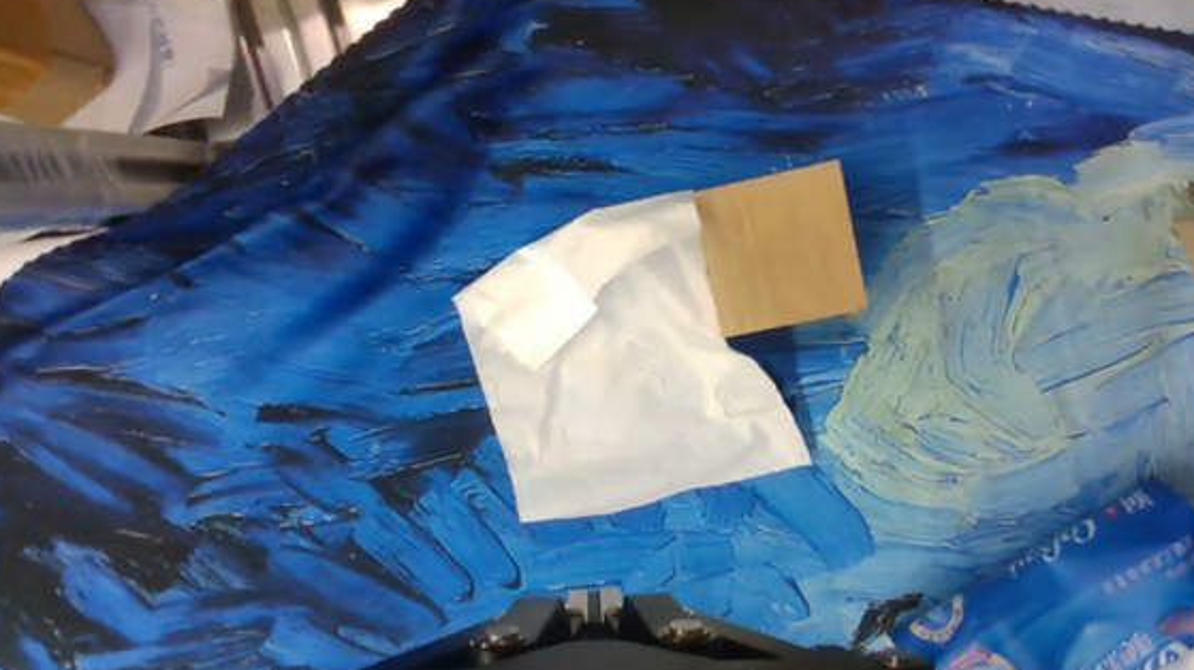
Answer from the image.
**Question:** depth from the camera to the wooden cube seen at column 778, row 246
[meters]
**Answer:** I'd say 0.381 meters.

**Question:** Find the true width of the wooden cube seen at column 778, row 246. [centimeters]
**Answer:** I'd estimate 5.8 centimeters.

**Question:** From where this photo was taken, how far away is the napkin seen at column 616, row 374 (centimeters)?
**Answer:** Close to 43.6 centimeters.

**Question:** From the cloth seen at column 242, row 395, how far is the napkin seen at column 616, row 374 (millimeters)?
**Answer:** Around 181 millimeters.

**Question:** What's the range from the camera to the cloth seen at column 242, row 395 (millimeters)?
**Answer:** Its depth is about 463 millimeters.

